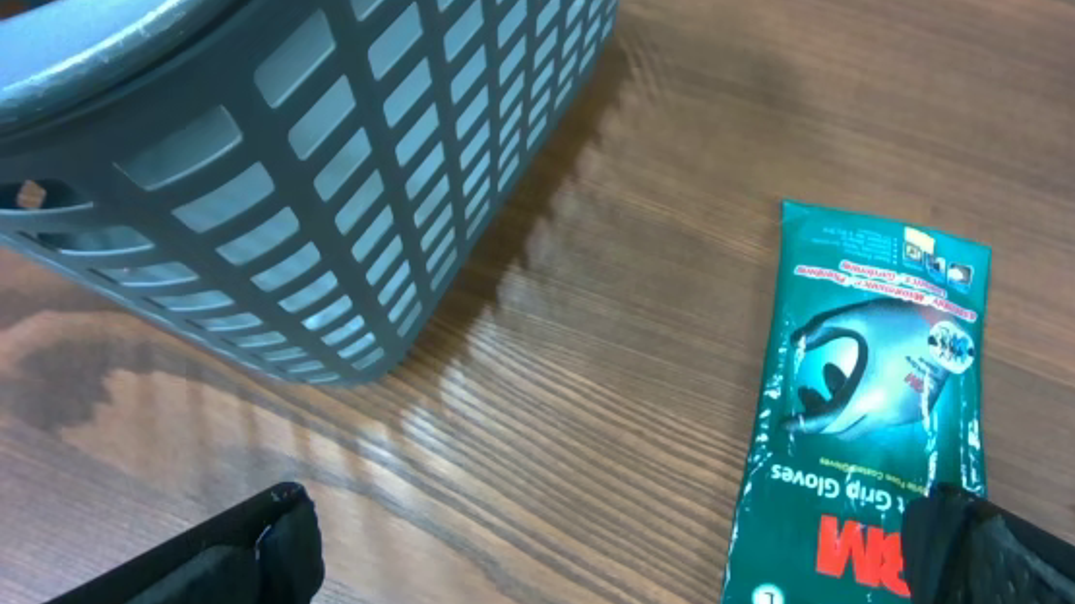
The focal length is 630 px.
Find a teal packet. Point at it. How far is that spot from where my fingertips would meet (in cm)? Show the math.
Where the fingertips would meet: at (614, 516), depth: about 9.5 cm
Teal packet: at (866, 424), depth: about 35.5 cm
Forward = object depth - fingertip depth = 35.5 - 9.5 = 26.0 cm
Right of the fingertips: about 14.0 cm
Down from the fingertips: about 4.1 cm
Distance = sqrt(forward^2 + right^2 + down^2) = sqrt(26.0^2 + 14.0^2 + 4.1^2) = 29.8 cm
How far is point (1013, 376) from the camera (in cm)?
39.2
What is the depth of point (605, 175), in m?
0.44
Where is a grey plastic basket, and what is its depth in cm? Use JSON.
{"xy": [264, 165], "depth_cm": 16.7}
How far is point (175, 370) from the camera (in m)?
0.36
